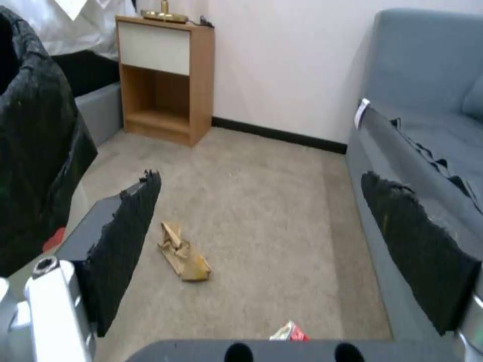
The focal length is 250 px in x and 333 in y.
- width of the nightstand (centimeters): 48.8
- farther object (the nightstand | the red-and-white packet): nightstand
